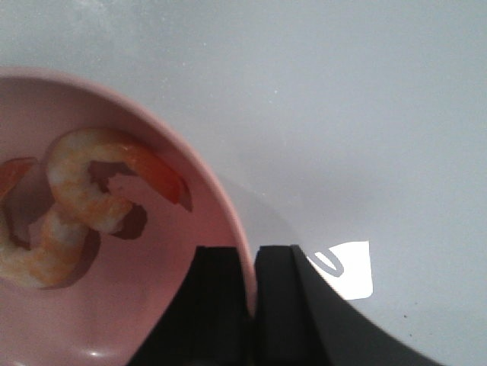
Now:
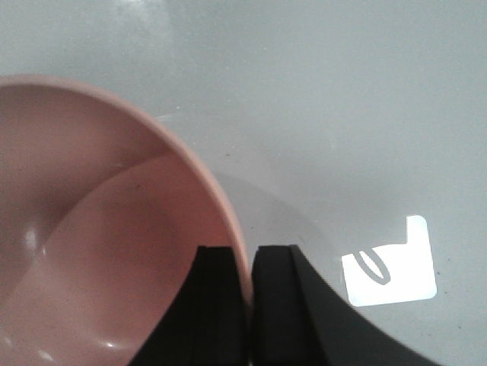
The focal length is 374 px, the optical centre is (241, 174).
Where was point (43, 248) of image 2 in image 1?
out of view
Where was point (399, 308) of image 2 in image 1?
hidden
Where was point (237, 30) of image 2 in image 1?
[211, 46]
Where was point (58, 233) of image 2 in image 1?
out of view
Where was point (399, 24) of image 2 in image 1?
[382, 57]
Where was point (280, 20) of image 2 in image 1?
[260, 40]
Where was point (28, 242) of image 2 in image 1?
out of view
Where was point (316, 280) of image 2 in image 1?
on the gripper
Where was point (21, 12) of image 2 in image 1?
out of view
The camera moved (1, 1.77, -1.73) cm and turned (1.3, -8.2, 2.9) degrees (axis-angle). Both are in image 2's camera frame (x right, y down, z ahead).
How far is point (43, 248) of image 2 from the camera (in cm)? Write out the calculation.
In image 1: out of view, so can't triangulate
Depth by eye ≈ 16.1 cm
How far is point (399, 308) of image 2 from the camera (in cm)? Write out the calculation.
In image 1: hidden, so can't triangulate
Depth by eye ≈ 18.0 cm
